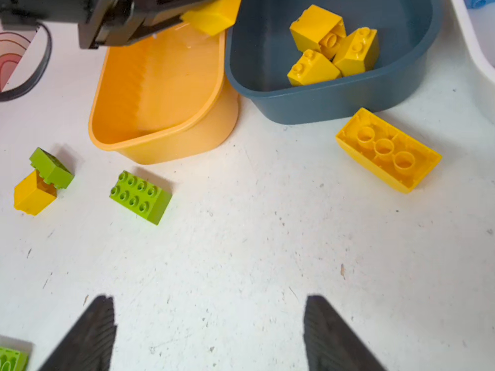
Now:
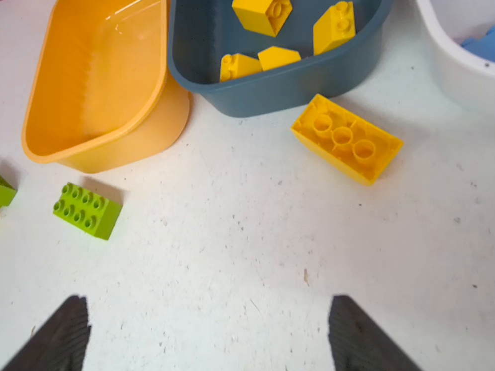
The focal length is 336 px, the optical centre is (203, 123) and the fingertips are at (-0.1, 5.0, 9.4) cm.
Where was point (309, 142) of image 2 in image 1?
[352, 150]
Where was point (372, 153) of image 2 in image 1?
[412, 165]
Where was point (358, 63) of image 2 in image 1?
[402, 82]
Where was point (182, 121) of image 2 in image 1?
[231, 124]
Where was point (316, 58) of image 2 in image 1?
[362, 75]
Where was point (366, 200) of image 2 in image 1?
[403, 206]
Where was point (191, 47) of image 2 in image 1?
[246, 57]
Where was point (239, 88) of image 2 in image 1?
[287, 97]
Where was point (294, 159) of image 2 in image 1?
[336, 165]
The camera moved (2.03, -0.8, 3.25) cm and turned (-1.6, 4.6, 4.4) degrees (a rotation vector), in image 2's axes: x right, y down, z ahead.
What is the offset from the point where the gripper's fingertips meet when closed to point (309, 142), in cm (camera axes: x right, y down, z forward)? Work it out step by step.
Match in image 1: (352, 150)
Lens distortion: small
With the camera's turn undone = (352, 150) rotated by (1.6, -4.6, -4.4) degrees = (322, 130)
Disparity in x = 322 - 309 = 13 px
Pixels from centre = 322 - 203 = 119 px
Depth = (focal length · move right - pixels from centre · move ahead) / disparity = (336 · 2.03 - 119 · 3.25) / 13 = (682.08 - 386.75) / 13 = 295.33 / 13 = 22.7 cm
Right of the camera = (x - centre x) · depth / focal length = (309 - 203) · 22.7 / 336 = 7.2 cm
Down from the camera = (y - centre y) · depth / focal length = (142 - 123) · 22.7 / 336 = 1.3 cm
Offset = (right, down, depth) - fingertips = (7.2, 1.3, 22.7) - (-0.1, 5.0, 9.4) = (7.3, -3.7, 13.3) cm
Between the fingers? no
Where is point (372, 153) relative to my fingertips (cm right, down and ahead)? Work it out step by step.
Match in image 1: (412, 165)
Lens distortion: small, but non-square pixels can throw off triangulation
Estimated depth ≈ 20.7 cm
Right of the camera = (x - centre x) · depth / focal length = (372 - 203) · 20.7 / 336 = 10.4 cm
Down from the camera = (y - centre y) · depth / focal length = (153 - 123) · 20.7 / 336 = 1.8 cm
Offset = (right, down, depth) - fingertips = (10.4, 1.8, 20.7) - (-0.1, 5.0, 9.4) = (10.5, -3.2, 11.3) cm
Between the fingers? no
